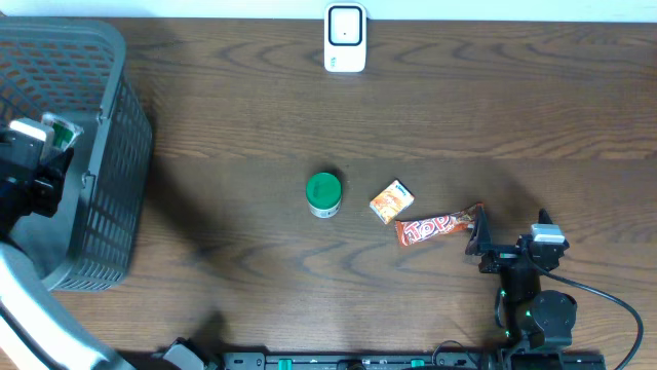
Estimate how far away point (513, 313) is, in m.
0.67
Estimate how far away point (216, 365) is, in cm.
73.6
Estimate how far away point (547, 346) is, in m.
0.59
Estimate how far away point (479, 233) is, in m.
0.71
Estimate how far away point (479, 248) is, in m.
0.70
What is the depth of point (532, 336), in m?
0.62
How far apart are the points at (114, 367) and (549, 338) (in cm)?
49.1
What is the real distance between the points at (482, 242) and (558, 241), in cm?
11.7
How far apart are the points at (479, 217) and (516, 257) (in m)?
0.09
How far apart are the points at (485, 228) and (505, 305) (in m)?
0.12
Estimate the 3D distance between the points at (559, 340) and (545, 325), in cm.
2.3
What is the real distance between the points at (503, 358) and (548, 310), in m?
0.12
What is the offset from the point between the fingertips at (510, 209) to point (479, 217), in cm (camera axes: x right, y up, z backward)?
-5.5, -1.2, 1.5
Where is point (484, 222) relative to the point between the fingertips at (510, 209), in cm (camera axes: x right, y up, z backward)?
-5.4, -1.9, 3.4
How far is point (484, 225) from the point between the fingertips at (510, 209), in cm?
7.2
